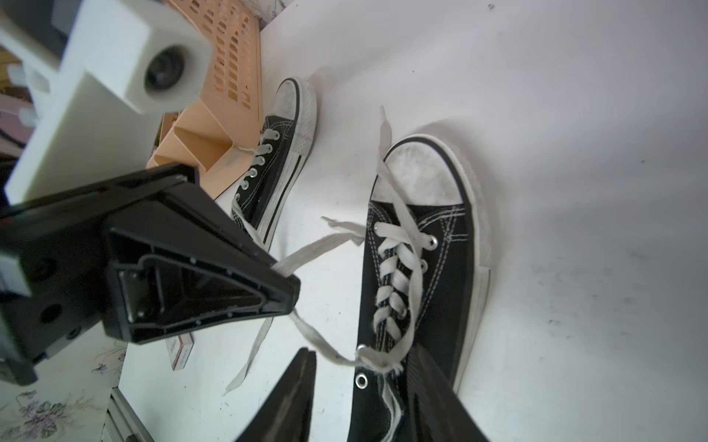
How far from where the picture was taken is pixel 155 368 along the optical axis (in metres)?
0.473

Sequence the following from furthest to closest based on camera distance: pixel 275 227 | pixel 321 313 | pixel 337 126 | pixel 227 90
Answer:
pixel 227 90
pixel 275 227
pixel 337 126
pixel 321 313

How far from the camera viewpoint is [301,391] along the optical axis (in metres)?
0.077

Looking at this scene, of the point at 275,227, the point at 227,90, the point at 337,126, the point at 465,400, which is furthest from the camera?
the point at 227,90

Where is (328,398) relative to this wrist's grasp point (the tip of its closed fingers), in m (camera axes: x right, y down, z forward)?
(-0.025, 0.101, 0.130)

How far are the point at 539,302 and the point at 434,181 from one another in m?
0.092

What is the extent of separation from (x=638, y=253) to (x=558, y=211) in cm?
3.9

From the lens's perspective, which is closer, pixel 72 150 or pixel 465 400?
pixel 72 150

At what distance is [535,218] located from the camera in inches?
6.21

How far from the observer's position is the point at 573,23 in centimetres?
16.5

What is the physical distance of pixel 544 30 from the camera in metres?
0.175

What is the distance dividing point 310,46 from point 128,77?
0.330 m

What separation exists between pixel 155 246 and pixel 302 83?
0.817 ft

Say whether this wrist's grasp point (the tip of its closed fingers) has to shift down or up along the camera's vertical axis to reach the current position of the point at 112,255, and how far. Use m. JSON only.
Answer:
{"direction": "up", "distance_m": 0.036}

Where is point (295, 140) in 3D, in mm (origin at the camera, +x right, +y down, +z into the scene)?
(-69, -86, 289)

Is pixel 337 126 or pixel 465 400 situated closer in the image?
pixel 465 400

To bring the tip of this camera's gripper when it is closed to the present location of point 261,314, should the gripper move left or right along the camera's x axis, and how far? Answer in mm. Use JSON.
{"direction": "left", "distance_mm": 47}

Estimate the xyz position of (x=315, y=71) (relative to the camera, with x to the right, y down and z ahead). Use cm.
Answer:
(-5.5, -18.9, 33.8)

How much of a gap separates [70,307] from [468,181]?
0.211m

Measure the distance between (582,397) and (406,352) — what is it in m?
0.092

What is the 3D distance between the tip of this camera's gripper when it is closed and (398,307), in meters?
0.069

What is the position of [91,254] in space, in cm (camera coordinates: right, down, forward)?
(-11.0, 1.3, 10.3)

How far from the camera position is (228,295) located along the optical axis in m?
0.123

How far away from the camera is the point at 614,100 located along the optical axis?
5.74 inches

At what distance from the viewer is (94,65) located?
8.8cm

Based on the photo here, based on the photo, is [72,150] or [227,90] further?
[227,90]

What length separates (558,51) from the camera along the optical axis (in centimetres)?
16.8
